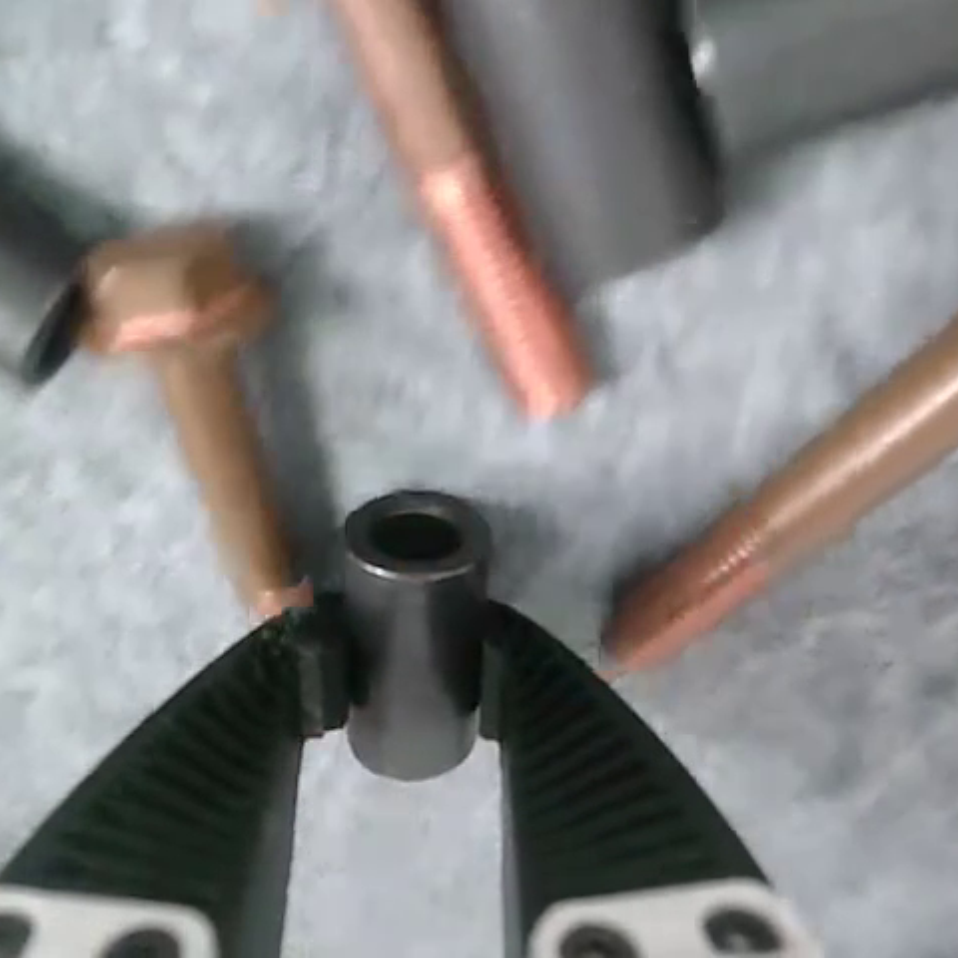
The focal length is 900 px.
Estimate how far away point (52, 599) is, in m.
0.136
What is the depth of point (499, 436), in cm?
10.9
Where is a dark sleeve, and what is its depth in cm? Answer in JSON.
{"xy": [416, 579], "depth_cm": 10.0}
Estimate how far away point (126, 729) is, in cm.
15.1
